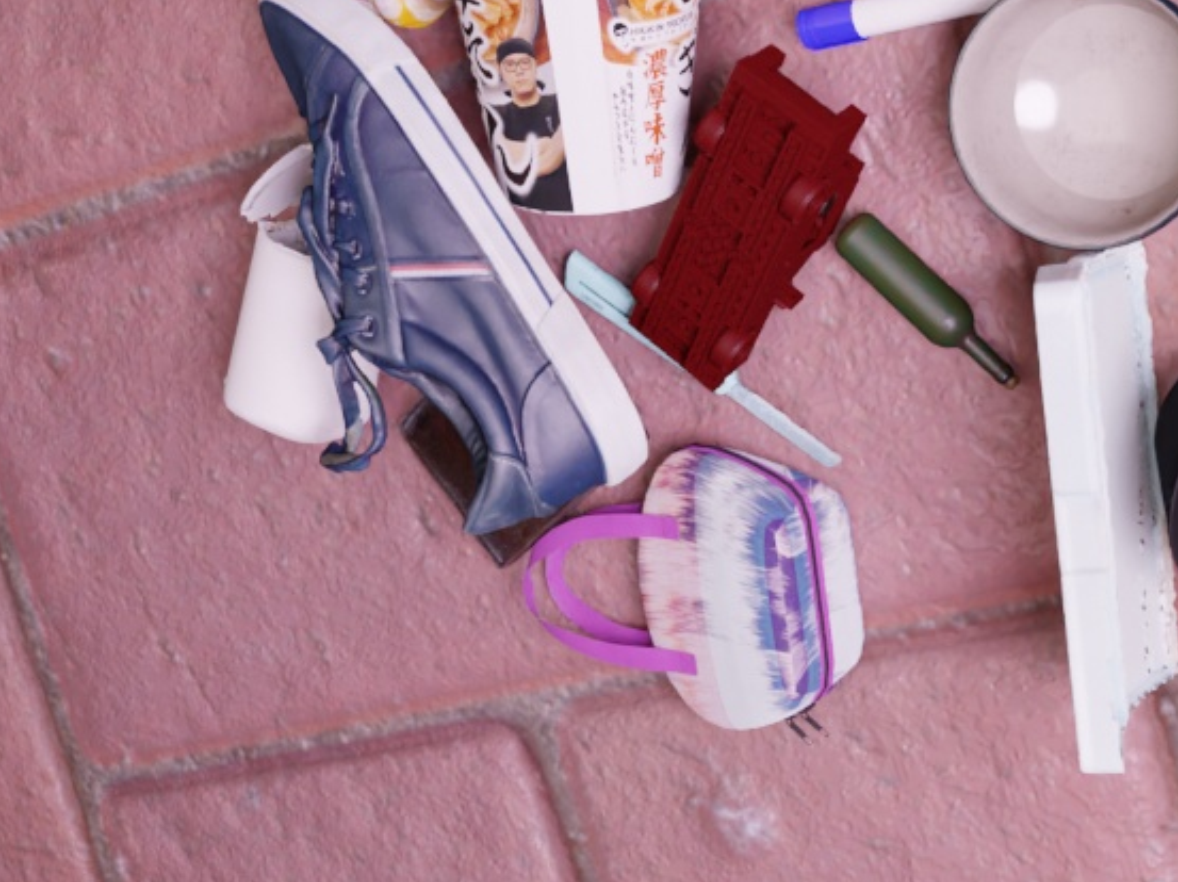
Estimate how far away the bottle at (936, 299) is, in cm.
89.0
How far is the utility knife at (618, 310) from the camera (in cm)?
95.3
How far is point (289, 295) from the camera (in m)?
0.966
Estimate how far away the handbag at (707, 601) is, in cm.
95.3
